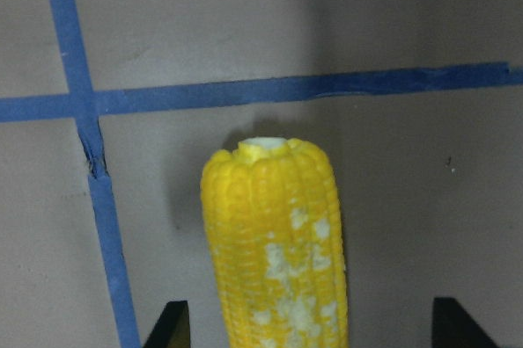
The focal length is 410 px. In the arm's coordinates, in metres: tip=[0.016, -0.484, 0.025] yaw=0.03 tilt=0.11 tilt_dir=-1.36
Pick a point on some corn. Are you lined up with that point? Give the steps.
Corn: pixel (270, 199)
Going straight down, the gripper lands at: (307, 310)
Error right in the picture ≈ -0.013 m
Error up in the picture ≈ 0.051 m
Picture right, in the arm's axes = (cos(yaw), sin(yaw)) = (cos(0.03), sin(0.03)) = (1.000, 0.030)
Picture up, in the arm's axes = (-sin(yaw), cos(yaw)) = (-0.030, 1.000)
Move = error right × picture right + error up × picture up = -0.013 × (1.000, 0.030) + 0.051 × (-0.030, 1.000) = (-0.015, 0.051) m
Goal = tip + move = (0.016, -0.484) + (-0.015, 0.051) = (0.001, -0.433) m
Distance to move = √((-0.015)² + 0.051²) = 0.053 m
Lined up (within 0.02 m)? 0.053 ≥ 0.02, so no
